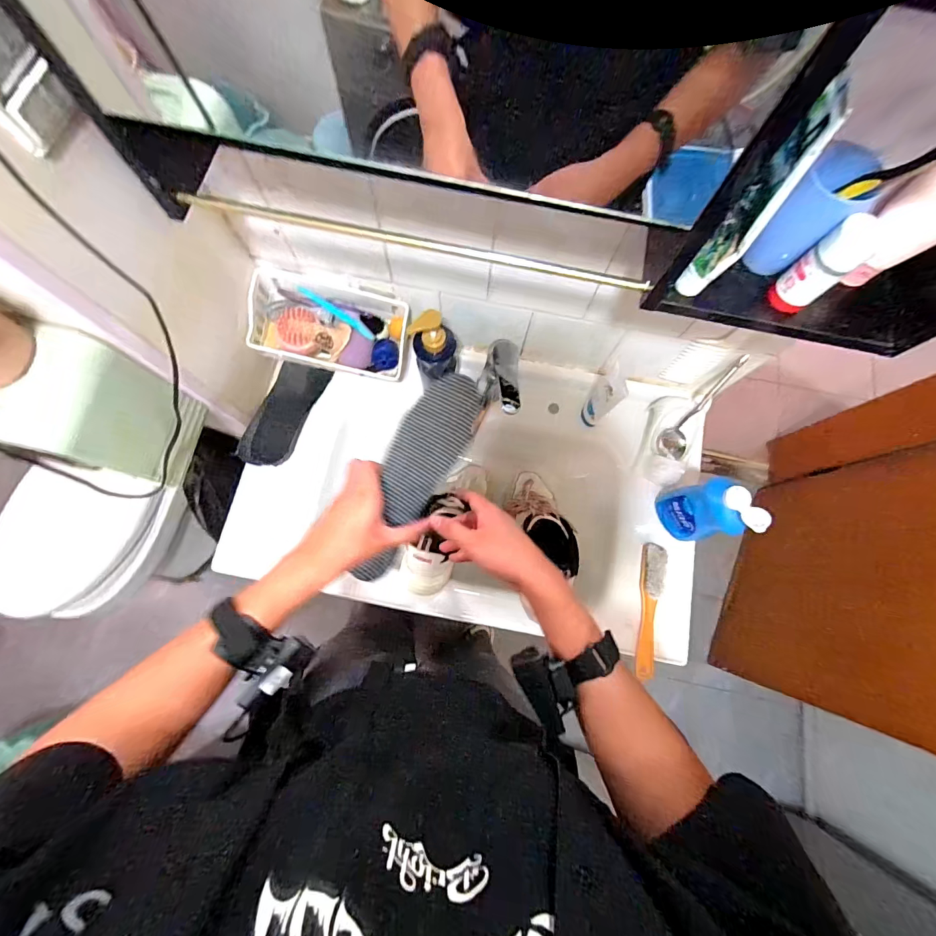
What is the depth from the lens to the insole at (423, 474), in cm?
49.1
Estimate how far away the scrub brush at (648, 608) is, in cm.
68.4
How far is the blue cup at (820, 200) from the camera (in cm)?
35.9
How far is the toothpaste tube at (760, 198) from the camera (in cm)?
31.2
